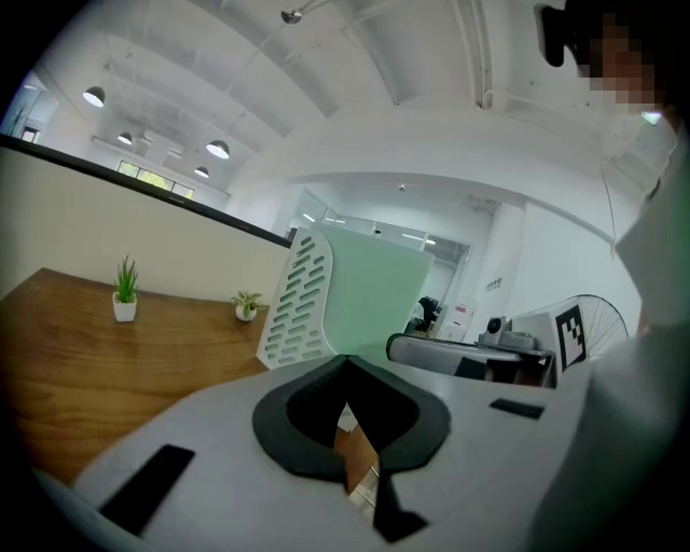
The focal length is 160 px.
### What's the depth of the folder seen at 372,292 in this frame? I need it in m. Just the number.
0.24

### Roughly how far is the folder seen at 372,292 from the holder seen at 297,307 in the actual scene? I need it in m. Just the number.
0.14

### Camera distance of the holder seen at 297,307? I need it in m. Just the number.
0.29

### The point at 360,340 — depth? I need it in m. Just the number.
0.24

### From where the camera is, is the point at 349,199 the more distant one compared to the point at 397,171? (Y/N)
Y.

